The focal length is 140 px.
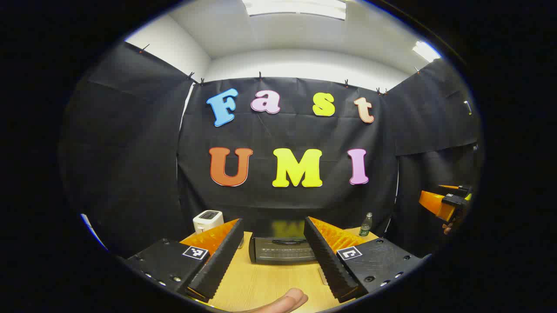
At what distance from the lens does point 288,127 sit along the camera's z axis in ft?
3.035

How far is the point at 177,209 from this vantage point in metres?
0.749

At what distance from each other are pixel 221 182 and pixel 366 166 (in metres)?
1.012

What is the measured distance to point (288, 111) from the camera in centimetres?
94.3

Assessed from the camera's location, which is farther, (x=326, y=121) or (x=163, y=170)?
(x=326, y=121)

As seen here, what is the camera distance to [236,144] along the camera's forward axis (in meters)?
0.898

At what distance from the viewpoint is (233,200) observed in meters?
0.827

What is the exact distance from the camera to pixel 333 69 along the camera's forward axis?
1.033 m

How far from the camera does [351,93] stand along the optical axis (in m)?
0.952

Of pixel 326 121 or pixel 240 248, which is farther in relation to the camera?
pixel 326 121

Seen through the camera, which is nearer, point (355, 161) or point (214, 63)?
point (355, 161)

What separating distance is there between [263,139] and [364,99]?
3.113 ft

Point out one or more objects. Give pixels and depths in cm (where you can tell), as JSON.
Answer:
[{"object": "white toaster", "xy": [208, 220], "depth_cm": 56.2}, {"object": "dark oven", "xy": [280, 248]}]

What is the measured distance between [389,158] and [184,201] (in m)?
1.575

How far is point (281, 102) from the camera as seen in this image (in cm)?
94.5

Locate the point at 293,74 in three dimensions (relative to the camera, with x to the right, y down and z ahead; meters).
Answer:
(0.150, -0.847, 1.011)

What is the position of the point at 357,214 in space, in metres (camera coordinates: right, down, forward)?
(0.587, 0.450, 0.815)

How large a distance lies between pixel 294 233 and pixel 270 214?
0.730ft
